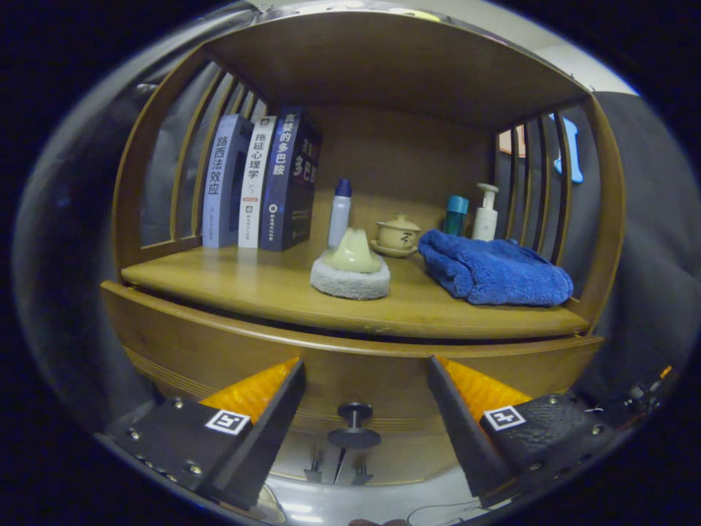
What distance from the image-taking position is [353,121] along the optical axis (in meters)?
0.455

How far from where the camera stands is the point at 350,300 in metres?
0.202

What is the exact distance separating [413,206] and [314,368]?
17.63 inches

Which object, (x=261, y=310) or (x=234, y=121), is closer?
(x=261, y=310)

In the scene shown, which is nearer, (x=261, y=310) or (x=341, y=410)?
(x=341, y=410)

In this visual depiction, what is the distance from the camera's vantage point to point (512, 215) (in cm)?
37.3

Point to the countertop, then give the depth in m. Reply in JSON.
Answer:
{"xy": [245, 285], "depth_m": 0.208}

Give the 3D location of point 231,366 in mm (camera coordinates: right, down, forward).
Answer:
(-89, 84, 143)

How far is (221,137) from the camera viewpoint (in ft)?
0.959

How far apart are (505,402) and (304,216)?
0.447m

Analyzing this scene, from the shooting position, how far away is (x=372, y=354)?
136 mm

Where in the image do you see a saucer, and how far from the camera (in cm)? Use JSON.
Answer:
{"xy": [396, 253], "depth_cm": 39.9}

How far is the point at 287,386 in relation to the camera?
104 mm

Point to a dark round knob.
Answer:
[354,427]

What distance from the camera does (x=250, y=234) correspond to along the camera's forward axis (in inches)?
14.04

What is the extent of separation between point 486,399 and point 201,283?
23.9cm

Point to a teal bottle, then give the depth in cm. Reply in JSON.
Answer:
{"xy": [456, 214], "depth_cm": 40.7}

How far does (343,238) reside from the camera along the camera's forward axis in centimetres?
23.1

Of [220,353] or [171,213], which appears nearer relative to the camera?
[220,353]

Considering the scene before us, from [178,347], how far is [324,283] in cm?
14.6

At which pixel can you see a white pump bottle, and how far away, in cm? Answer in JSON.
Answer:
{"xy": [485, 213], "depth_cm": 40.0}

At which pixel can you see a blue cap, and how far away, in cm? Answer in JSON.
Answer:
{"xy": [344, 186], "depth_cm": 40.3}

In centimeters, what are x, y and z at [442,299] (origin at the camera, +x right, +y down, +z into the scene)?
(9.2, 4.2, 22.4)
